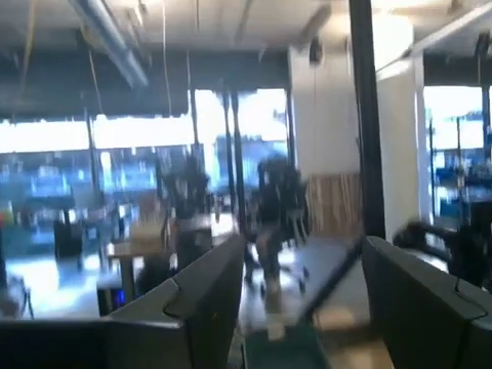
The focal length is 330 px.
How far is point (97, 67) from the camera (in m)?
4.057
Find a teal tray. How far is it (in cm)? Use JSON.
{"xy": [295, 352], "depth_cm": 64.6}
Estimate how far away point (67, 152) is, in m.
3.957
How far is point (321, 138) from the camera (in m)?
4.538
